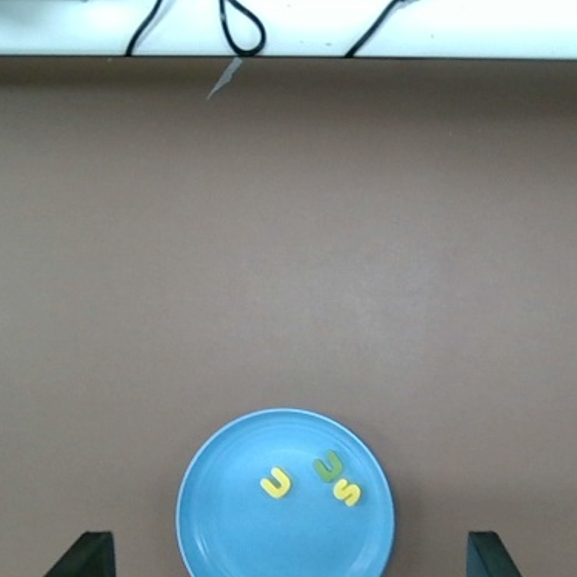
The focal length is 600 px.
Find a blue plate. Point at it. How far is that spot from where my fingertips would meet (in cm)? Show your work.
Where the fingertips would meet: at (293, 543), depth: about 16.4 cm
Blue plate: at (286, 563), depth: about 54.8 cm
Forward = object depth - fingertip depth = 54.8 - 16.4 = 38.4 cm
Right of the fingertips: about -3.0 cm
Down from the fingertips: about 16.5 cm
Distance = sqrt(forward^2 + right^2 + down^2) = sqrt(38.4^2 + (-3.0)^2 + 16.5^2) = 41.9 cm
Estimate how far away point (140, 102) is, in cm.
61.2
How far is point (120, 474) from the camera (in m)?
0.574
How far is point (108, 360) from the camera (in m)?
0.586
